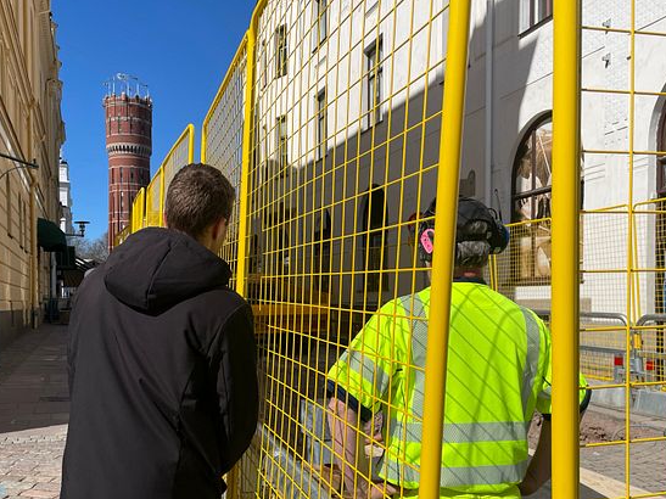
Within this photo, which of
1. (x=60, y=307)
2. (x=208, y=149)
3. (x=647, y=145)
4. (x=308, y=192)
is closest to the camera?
(x=308, y=192)

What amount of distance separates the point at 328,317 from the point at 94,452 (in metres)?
0.79

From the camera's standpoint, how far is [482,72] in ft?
45.3

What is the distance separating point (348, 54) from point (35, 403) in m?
8.06

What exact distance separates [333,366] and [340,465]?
301 mm

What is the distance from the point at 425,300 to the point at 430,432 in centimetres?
40

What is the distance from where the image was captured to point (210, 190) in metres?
1.92

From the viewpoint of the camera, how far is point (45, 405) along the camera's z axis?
26.9 feet

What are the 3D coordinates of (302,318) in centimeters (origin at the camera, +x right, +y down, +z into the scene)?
(-11, 24, 224)

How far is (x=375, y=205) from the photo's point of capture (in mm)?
1841

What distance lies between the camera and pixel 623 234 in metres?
7.12

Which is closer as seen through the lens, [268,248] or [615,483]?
[268,248]

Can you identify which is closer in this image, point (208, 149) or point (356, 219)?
point (356, 219)

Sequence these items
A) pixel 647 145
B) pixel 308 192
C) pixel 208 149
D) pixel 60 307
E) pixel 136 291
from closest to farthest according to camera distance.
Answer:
1. pixel 136 291
2. pixel 308 192
3. pixel 208 149
4. pixel 647 145
5. pixel 60 307

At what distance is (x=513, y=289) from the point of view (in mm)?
8188

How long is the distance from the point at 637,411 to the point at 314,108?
3554mm

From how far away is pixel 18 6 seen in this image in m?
20.2

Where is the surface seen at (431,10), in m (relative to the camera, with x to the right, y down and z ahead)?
(0.22, -0.54, 1.45)

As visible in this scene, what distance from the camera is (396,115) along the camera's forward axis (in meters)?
1.76

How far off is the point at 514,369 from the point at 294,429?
94 centimetres

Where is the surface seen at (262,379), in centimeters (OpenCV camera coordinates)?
(-32, 58, 284)

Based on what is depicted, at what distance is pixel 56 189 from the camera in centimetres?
4708

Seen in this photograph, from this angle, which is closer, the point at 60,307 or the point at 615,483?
the point at 615,483
